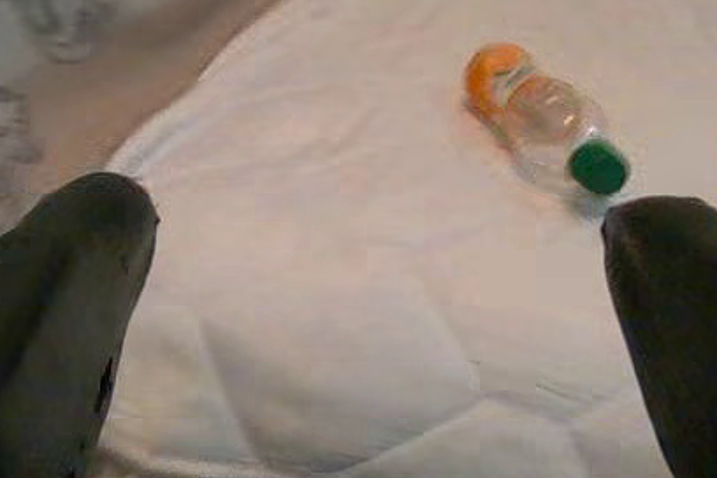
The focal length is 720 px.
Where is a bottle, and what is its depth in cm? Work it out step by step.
Pixel: (554, 134)
Edges: (512, 150), (582, 95)
Apparent size = sqrt((582 - 512)**2 + (150 - 95)**2) = 89 px
Physical size ~ 6.2 cm
Distance from the camera = focal length * physical size / apparent size = 720 * 6.2 / 89 = 50.2 cm
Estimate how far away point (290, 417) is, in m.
0.38
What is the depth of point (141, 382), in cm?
39.4
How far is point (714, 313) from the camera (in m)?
0.07
